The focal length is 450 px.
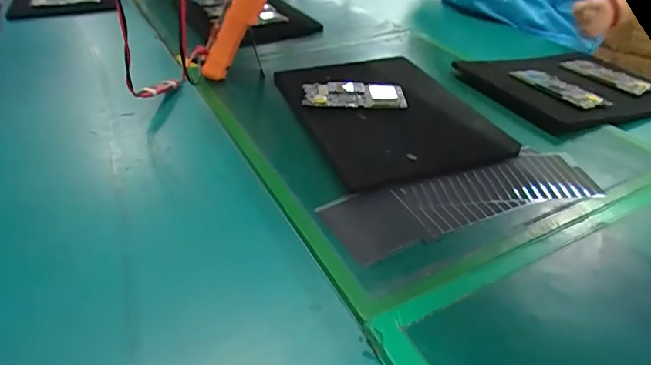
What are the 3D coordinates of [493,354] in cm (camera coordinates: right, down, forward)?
(13.1, 13.4, 35.1)

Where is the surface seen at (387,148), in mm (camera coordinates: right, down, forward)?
(77, -43, 554)

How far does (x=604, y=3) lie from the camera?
2.511ft

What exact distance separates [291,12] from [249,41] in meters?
0.17

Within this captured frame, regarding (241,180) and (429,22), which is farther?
(429,22)

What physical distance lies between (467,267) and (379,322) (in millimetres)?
105

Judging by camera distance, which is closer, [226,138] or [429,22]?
[226,138]

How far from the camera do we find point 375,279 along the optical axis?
42.0 cm

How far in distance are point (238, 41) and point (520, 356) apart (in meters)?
0.57

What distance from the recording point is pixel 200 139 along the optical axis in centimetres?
61.9

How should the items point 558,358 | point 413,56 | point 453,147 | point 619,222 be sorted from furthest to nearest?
point 413,56 → point 453,147 → point 619,222 → point 558,358

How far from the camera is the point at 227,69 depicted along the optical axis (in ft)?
2.36

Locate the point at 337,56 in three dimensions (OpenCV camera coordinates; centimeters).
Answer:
(2.1, -22.0, 78.2)

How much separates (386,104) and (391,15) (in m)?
0.58

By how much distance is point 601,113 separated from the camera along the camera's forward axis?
0.61 metres

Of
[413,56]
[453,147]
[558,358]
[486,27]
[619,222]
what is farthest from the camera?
[486,27]

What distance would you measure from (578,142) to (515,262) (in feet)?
0.87

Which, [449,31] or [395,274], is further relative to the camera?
[449,31]

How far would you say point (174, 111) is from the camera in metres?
0.63

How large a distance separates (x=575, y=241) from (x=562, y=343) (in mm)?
124

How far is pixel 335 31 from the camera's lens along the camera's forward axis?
2.950ft

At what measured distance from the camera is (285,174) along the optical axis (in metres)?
0.54

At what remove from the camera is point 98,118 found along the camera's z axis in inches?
26.36
